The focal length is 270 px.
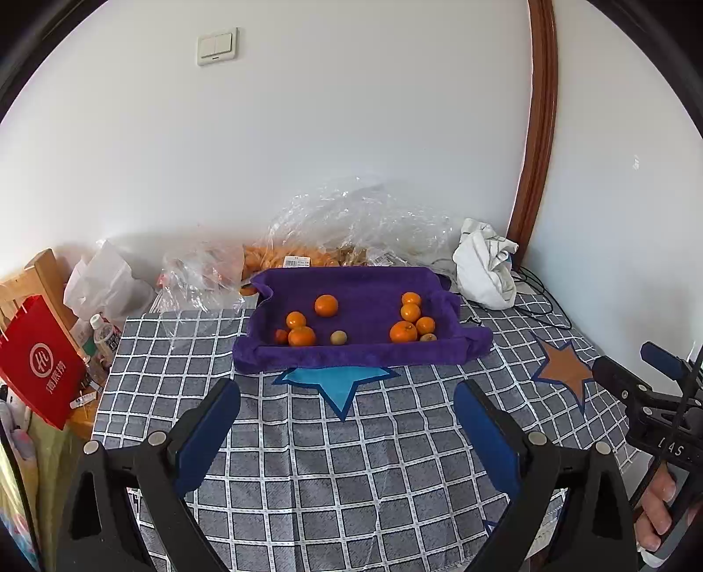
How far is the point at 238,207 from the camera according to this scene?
0.555 meters

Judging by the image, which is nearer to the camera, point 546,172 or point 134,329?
point 134,329

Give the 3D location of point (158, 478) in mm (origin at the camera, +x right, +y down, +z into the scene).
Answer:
(-50, 46, 47)

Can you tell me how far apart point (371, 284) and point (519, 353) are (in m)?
0.313

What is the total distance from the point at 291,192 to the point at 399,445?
0.534 metres

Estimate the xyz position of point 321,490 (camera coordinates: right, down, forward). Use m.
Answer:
(-0.028, 0.201, 0.243)

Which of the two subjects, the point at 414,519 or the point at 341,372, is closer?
the point at 414,519

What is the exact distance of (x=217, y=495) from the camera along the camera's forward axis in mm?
223

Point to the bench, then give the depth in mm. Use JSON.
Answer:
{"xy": [374, 462], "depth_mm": 276}

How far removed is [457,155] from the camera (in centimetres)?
55.5

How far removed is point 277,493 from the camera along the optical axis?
236mm

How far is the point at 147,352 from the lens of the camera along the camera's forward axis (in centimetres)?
36.7

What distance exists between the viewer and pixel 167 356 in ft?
1.213

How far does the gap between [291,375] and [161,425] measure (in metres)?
0.207

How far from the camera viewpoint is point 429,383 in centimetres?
36.4

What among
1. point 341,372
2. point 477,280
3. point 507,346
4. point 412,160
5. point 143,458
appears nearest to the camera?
point 143,458

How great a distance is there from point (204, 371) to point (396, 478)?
12.07 inches

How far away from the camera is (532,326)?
0.463 metres
